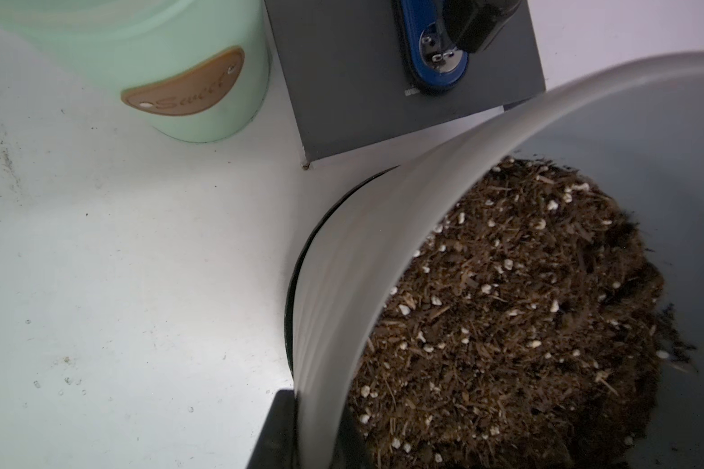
[request] pointing at the mint-green pencil cup: required horizontal and vertical move
[reply] To aim the arm at the mint-green pencil cup, jog it 47 millimetres left and 98 millimetres up.
[request] Left or right of the claw is the dark potting soil?
[reply] In this image, the dark potting soil sits on the gripper's right.
[request] what is distance of the mint-green pencil cup to the camera
[reply] The depth of the mint-green pencil cup is 92 millimetres.
